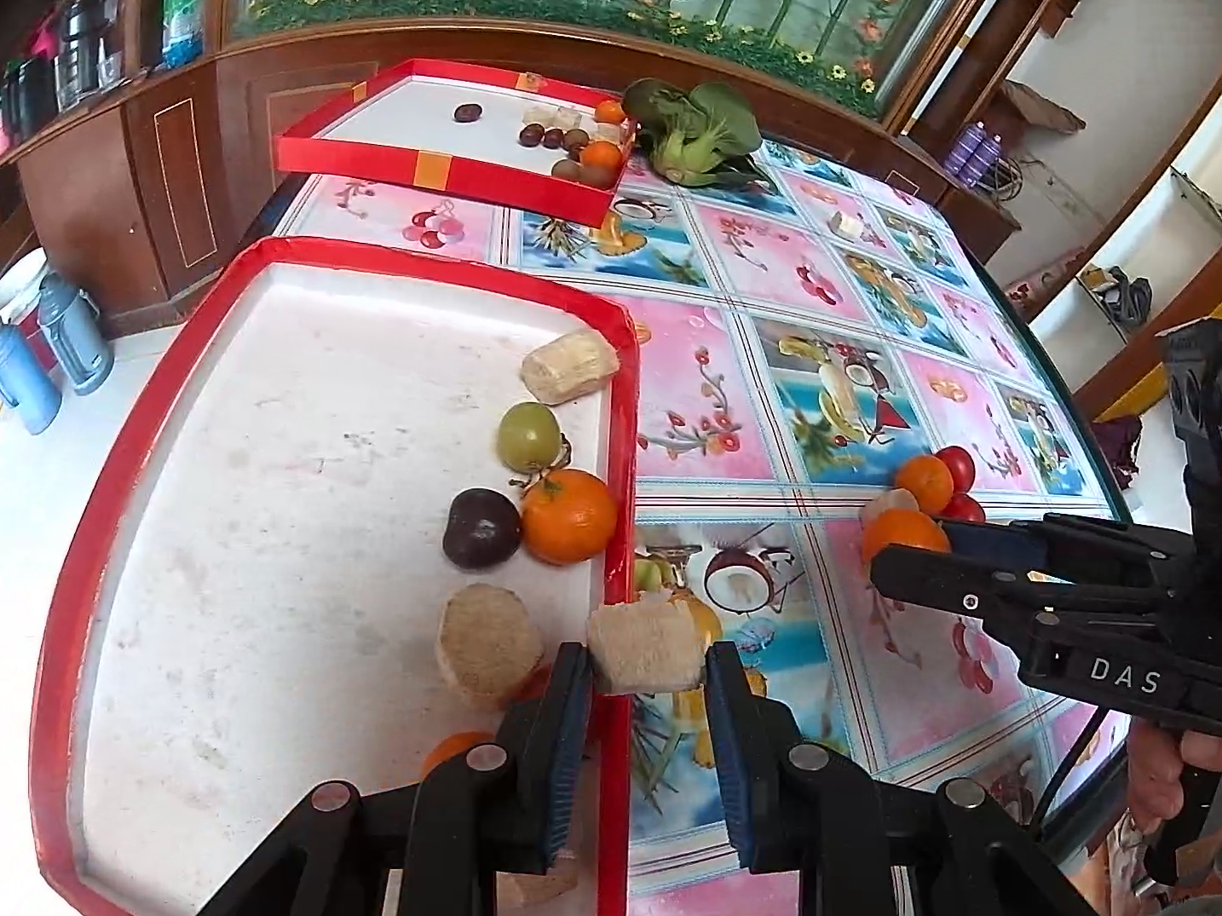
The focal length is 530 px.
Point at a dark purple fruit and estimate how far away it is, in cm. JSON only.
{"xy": [484, 521], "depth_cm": 17.2}
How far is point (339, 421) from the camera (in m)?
0.190
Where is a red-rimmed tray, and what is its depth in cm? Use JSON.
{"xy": [256, 579], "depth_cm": 15.0}
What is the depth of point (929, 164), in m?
1.119
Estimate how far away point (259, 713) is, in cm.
13.1
